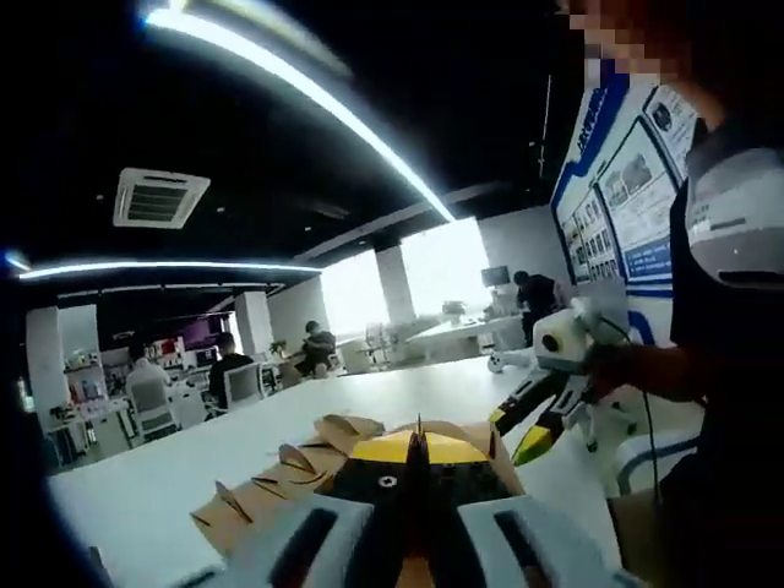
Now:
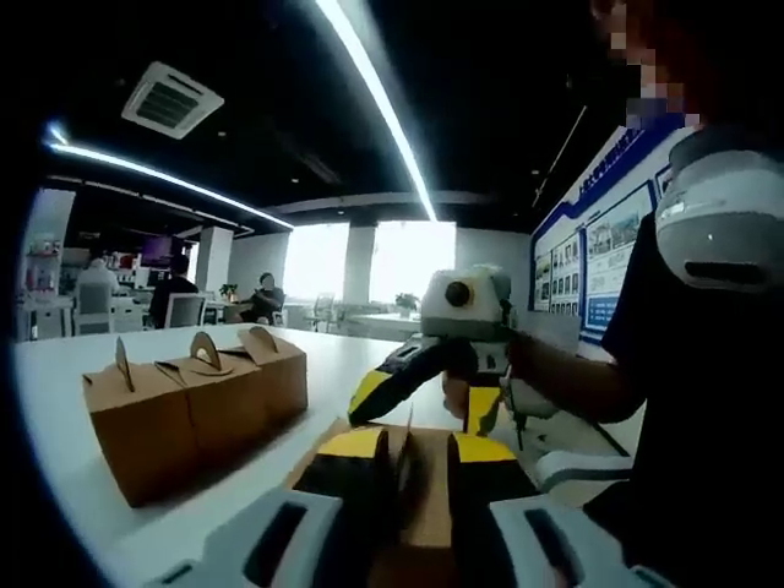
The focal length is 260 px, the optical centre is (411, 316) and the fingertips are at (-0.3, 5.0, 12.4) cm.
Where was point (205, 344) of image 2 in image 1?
[292, 454]
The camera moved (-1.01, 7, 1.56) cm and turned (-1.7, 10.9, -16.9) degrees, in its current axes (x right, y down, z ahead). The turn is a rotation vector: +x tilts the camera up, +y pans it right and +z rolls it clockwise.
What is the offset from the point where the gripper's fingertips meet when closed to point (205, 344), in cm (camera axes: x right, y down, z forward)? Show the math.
Match in image 1: (292, 454)
Lens distortion: too large to triangulate
Depth ≈ 20.0 cm
Right of the camera ≈ -20.9 cm
Down from the camera ≈ 2.9 cm
Offset = (right, down, depth) − fingertips = (-20.9, 2.9, 20.0) − (-0.3, 5.0, 12.4) = (-20.6, -2.1, 7.6) cm
Between the fingers? no
